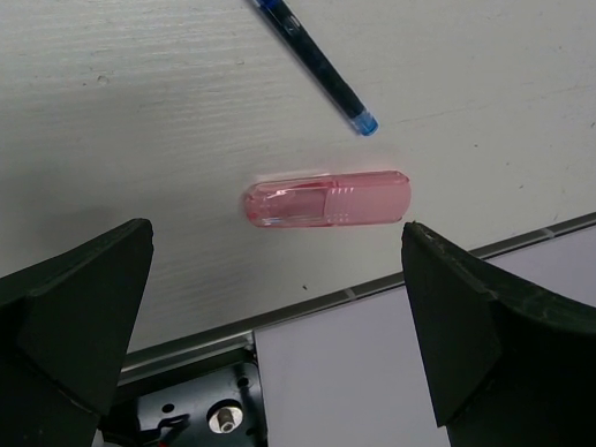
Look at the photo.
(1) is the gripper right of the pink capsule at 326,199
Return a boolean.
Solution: False
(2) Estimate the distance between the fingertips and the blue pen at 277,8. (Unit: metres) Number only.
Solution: 0.090
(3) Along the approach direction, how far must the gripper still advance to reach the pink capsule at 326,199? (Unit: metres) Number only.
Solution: 0.048
